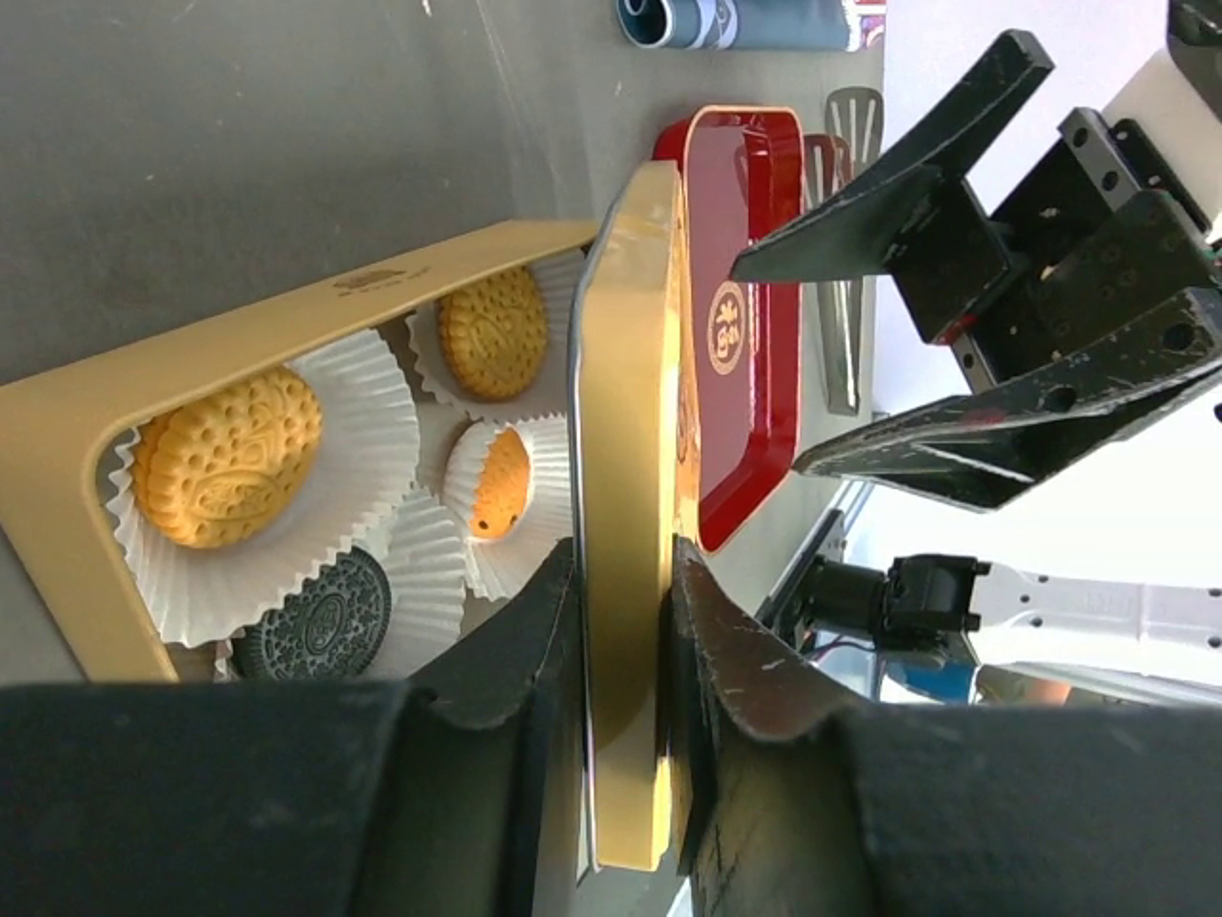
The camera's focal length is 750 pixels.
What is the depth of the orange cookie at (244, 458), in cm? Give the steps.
Actual size ≈ 4.6 cm
Edge pixels: (137, 505), (321, 426)
Apparent size = sqrt((321 - 137)^2 + (505 - 426)^2) = 200 px
Depth = focal length * actual size / apparent size = 750 * 4.6 / 200 = 17.2 cm
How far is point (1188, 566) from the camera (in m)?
0.803
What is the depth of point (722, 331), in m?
0.445
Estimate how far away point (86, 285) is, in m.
0.160
